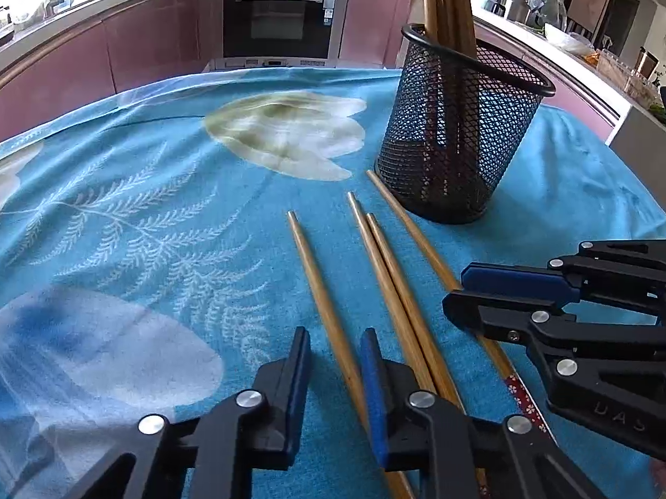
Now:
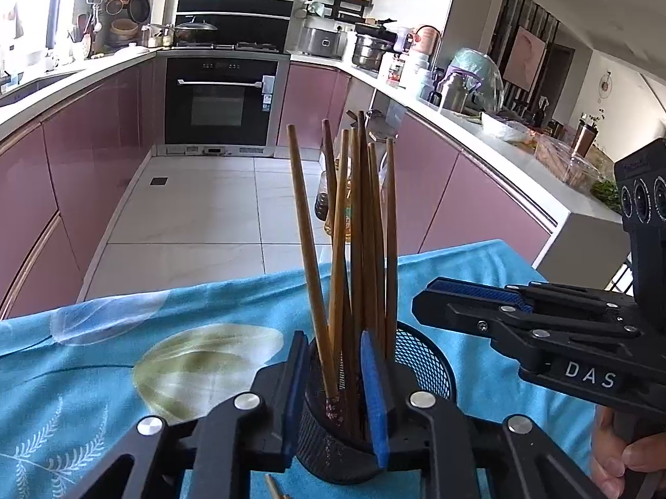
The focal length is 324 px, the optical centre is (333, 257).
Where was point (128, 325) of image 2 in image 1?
[204, 89]
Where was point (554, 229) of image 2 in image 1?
[617, 121]
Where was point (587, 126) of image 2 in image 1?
[648, 54]
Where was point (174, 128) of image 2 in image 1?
[233, 42]
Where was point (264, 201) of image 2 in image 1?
hidden
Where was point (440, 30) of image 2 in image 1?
out of view
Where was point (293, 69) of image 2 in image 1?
out of view
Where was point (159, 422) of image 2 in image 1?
on the gripper
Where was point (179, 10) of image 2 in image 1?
out of view
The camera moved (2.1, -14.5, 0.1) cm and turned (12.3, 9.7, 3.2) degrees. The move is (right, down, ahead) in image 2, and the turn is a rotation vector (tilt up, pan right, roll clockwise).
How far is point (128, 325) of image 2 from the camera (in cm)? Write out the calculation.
In image 1: (204, 89)
Lens distortion: too large to triangulate
Depth ~ 23.5 cm
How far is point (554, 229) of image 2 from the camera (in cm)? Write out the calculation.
In image 1: (617, 121)
Lens distortion: too large to triangulate
Depth ~ 57.2 cm
